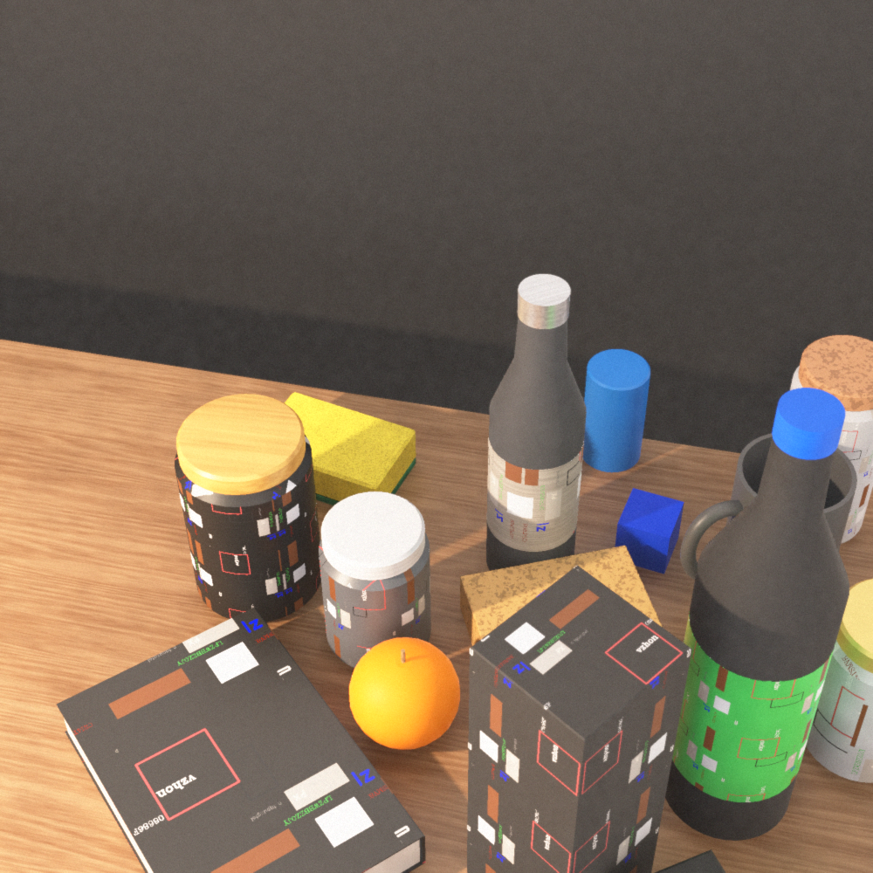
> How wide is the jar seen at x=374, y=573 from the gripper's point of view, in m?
around 0.066 m
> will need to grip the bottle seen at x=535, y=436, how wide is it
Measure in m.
around 0.059 m
